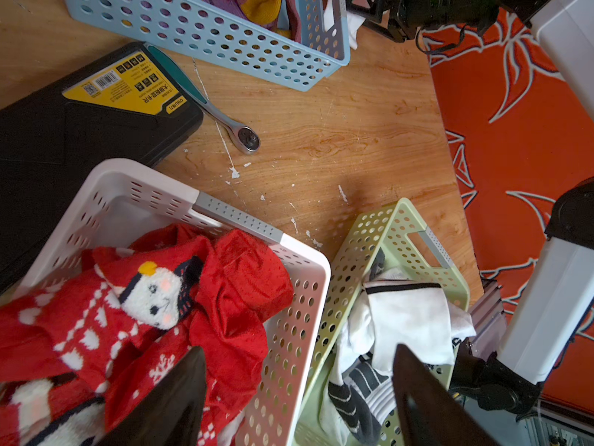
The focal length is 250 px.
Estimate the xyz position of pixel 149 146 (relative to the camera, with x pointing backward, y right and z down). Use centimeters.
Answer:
(-23.2, -13.8, -6.7)

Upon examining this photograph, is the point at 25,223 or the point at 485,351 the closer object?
the point at 25,223

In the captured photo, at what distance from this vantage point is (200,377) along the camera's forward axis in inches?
3.60

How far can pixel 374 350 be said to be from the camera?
29.0cm

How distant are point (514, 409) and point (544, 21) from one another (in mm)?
497

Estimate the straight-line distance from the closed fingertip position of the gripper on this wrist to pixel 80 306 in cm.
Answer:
13.7

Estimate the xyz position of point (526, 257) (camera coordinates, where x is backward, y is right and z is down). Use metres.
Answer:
(-0.595, 0.548, 0.077)

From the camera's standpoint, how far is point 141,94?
232 mm

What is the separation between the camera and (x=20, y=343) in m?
0.130

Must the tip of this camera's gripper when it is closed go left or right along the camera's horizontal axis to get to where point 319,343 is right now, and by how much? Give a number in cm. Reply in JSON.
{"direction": "right", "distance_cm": 2.4}

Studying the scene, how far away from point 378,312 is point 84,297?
246 mm

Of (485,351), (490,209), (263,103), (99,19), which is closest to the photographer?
(99,19)

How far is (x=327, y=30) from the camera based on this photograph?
33.5 cm

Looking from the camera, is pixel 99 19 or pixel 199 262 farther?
pixel 99 19

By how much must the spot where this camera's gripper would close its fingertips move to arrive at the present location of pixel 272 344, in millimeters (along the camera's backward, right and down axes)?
(-180, -27, 76)

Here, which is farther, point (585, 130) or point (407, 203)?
point (585, 130)

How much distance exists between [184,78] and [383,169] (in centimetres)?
33.9

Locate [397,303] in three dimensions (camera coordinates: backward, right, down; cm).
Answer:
(-26.4, 10.6, 7.9)

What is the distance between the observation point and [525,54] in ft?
1.703

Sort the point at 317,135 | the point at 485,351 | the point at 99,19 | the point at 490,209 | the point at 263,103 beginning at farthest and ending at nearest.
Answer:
the point at 490,209 → the point at 485,351 → the point at 317,135 → the point at 263,103 → the point at 99,19

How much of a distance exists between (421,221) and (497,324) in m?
0.487

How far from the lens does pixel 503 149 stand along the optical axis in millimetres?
585

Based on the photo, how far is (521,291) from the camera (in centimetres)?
61.9

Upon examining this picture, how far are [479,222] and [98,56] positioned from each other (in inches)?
31.86

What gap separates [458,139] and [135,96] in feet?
2.379

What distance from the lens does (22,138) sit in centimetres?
18.7

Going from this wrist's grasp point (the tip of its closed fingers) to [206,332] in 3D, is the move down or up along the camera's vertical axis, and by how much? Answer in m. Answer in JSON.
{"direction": "down", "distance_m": 0.033}
